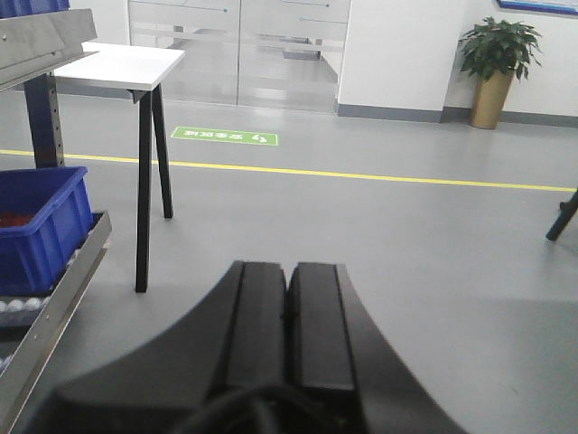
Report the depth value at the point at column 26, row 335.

1.05 metres.

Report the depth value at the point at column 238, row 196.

2.33 metres.

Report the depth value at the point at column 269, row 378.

0.08 metres.

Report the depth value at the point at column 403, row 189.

2.65 metres.

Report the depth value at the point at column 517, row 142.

3.87 metres.

